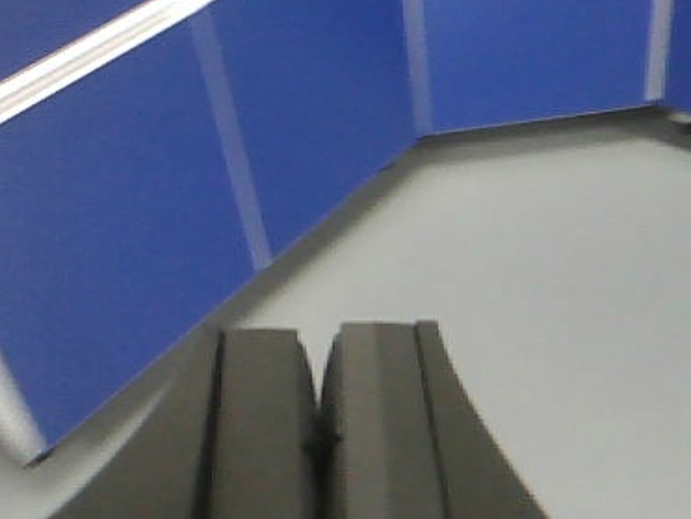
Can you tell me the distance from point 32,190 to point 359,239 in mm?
600

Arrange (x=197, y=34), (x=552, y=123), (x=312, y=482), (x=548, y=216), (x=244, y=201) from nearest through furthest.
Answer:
(x=312, y=482)
(x=197, y=34)
(x=244, y=201)
(x=548, y=216)
(x=552, y=123)

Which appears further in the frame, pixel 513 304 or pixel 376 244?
pixel 376 244

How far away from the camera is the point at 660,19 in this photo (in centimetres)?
137.9

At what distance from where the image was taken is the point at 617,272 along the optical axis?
1.32 metres

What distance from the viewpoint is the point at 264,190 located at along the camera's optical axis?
49.27 inches

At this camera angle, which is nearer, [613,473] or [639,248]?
[613,473]

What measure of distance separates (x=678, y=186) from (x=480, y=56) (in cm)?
37.1

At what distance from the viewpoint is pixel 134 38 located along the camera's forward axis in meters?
0.98

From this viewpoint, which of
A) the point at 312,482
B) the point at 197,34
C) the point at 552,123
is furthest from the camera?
the point at 552,123

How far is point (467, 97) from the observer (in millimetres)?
1452

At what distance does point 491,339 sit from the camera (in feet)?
4.16

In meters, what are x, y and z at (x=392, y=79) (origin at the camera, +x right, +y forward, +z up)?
(0.074, 1.378, 0.275)

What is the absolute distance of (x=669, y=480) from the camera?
1.08m

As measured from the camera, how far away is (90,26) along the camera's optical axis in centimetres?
93.6

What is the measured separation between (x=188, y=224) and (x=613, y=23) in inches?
28.29

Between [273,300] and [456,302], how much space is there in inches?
10.53

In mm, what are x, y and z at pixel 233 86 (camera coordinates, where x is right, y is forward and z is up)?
(-140, 1127, 216)

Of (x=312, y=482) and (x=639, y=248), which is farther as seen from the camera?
(x=639, y=248)

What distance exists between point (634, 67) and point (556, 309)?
1.418ft

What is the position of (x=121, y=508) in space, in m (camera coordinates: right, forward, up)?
(-0.020, 0.084, -0.022)

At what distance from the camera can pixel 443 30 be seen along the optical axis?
4.481ft

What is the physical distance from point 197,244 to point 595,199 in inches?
25.20
